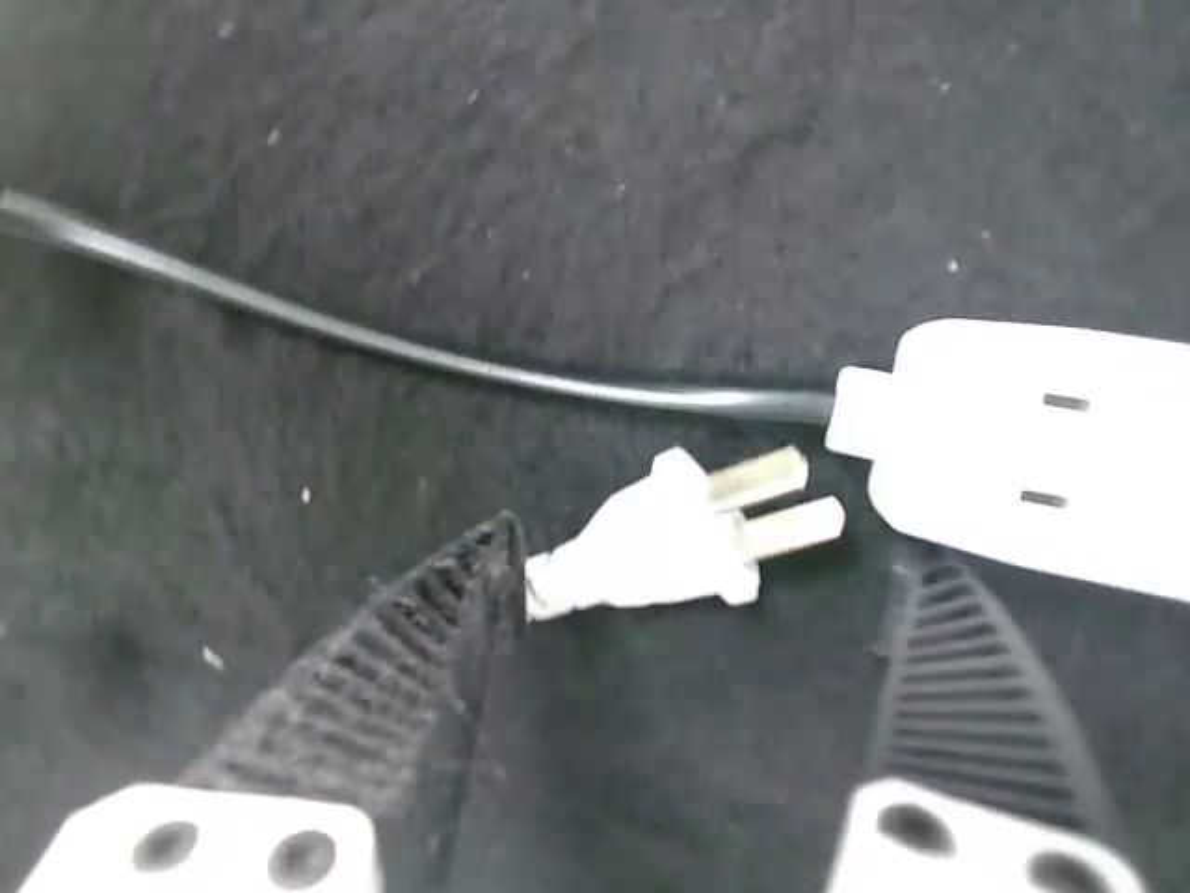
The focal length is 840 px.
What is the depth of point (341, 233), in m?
0.131
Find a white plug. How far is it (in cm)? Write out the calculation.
Location: (672, 540)
Edges: (576, 536), (843, 516)
Size in the image = √((843 - 576)² + (536 - 516)²) = 268 px
Real size ≈ 3.9 cm
Depth = focal length × real size / size in the image = 840 × 3.9 / 268 = 12.2 cm
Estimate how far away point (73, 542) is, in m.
0.147
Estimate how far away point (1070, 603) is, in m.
0.121
